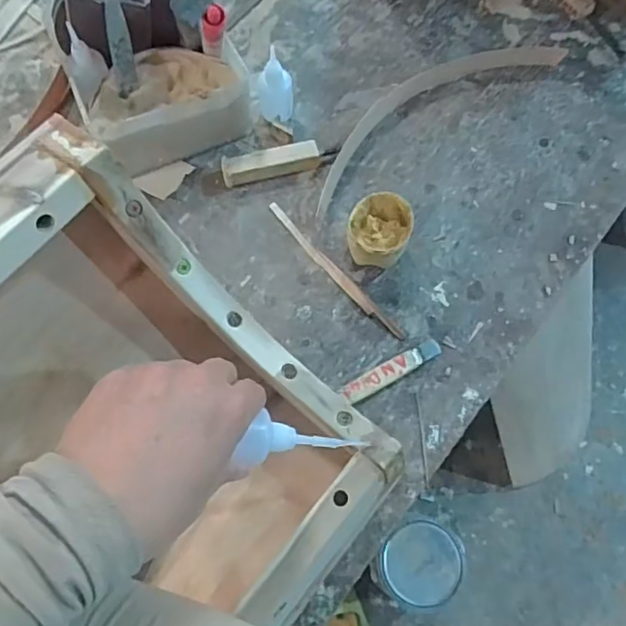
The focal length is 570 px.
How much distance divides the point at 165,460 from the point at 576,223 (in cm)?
48.0

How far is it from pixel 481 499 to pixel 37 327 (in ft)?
3.74

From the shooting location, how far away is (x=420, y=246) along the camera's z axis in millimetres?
551

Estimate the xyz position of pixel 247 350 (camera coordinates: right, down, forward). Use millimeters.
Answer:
(-43, 24, 373)

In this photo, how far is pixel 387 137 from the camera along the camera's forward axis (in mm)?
599

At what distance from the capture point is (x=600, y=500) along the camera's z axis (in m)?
1.27

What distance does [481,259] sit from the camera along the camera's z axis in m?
0.55

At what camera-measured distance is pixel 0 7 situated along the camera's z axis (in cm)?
64.7

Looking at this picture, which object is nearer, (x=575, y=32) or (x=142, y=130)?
(x=142, y=130)

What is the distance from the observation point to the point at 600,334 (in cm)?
140.9

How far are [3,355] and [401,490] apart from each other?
313 millimetres

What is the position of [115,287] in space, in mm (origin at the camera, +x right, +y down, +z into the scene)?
(-128, -16, 370)

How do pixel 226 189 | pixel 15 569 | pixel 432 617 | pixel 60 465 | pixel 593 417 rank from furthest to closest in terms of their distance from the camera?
pixel 593 417, pixel 432 617, pixel 226 189, pixel 60 465, pixel 15 569

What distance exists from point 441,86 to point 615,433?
3.431 ft

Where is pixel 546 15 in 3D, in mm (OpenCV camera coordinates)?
(271, -345, 662)

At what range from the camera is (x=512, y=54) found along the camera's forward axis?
639mm

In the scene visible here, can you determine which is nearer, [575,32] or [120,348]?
[120,348]

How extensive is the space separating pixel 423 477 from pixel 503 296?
0.18 meters

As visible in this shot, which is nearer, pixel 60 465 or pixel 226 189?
pixel 60 465

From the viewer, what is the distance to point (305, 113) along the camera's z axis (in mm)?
606

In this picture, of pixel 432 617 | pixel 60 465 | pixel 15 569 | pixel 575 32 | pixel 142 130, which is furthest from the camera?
pixel 432 617

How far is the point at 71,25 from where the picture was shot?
505mm

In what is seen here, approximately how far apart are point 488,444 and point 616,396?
34.4 cm
